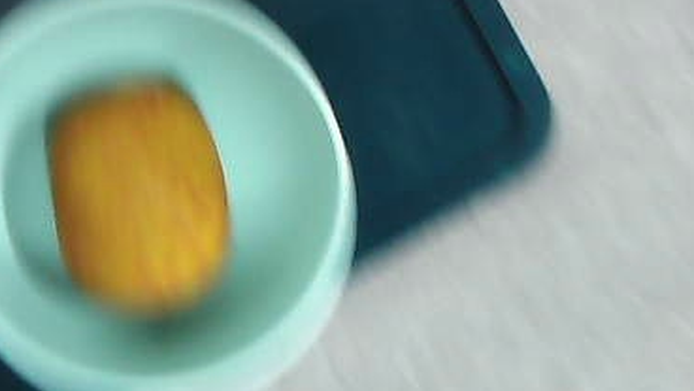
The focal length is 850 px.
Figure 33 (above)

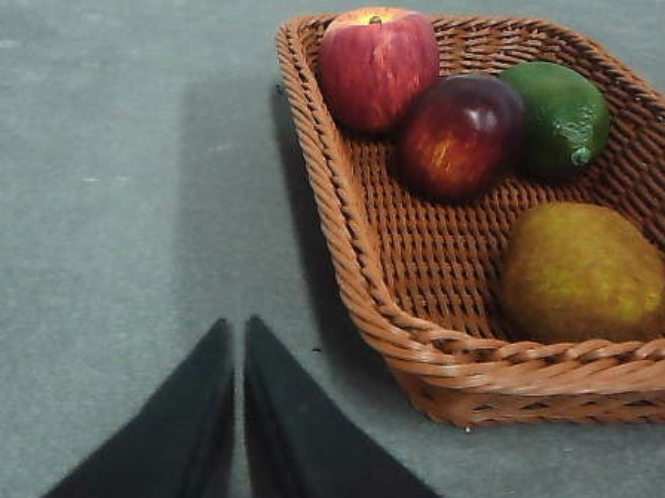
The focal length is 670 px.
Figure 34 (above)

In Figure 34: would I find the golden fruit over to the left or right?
Right
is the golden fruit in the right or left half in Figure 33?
Left
